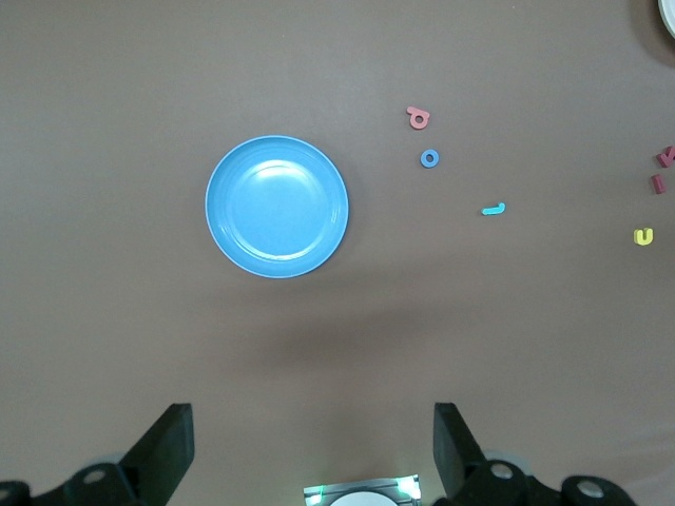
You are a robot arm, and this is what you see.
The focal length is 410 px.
> How much approach distance remains between the fingertips and the blue plate at column 277, row 205? (Unit: cm) No need to be exact.
43 cm
> Before grasping the blue plate at column 277, row 205, does the gripper need to go left? Return a boolean.
True
